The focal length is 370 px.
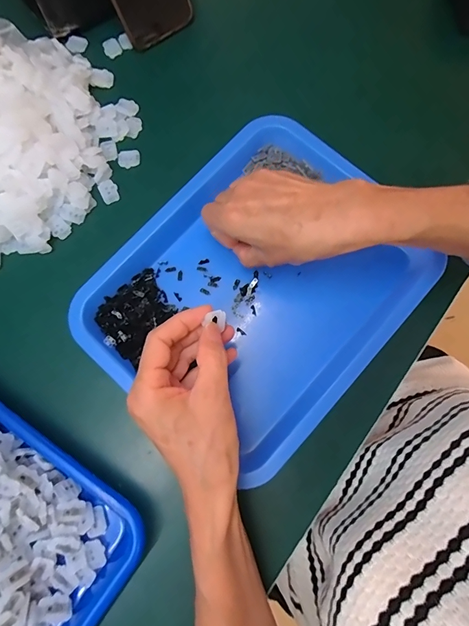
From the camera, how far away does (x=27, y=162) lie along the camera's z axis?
330 mm

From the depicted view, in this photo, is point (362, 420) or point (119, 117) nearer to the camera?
point (362, 420)

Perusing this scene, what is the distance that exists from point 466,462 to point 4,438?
34.1 centimetres

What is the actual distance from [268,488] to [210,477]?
12.2cm

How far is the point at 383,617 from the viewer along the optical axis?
202mm

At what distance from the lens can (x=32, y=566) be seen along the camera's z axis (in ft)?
0.93

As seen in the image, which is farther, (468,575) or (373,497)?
(373,497)

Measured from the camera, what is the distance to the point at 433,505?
0.736 ft

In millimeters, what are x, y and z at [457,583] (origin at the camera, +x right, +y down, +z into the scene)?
(113, 137, 190)

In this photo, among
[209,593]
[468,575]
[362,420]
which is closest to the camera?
[468,575]

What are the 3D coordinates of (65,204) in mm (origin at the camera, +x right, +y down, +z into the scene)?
(-162, -104, 357)

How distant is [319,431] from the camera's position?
1.117ft

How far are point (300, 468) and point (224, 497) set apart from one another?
121mm

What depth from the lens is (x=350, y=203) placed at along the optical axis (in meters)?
0.26

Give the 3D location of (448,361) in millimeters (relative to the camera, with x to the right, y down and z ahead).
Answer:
(264, 60, 462)

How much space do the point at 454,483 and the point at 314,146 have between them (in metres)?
0.29

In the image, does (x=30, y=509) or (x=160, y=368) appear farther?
(x=30, y=509)

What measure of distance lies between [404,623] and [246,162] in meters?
0.37

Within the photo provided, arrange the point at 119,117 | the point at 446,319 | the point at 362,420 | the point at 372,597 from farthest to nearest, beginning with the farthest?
the point at 446,319
the point at 119,117
the point at 362,420
the point at 372,597

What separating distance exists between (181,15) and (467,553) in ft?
1.71

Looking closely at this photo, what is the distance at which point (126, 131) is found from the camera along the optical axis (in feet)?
1.25

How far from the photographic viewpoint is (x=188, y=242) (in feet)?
1.19

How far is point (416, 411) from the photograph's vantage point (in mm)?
331
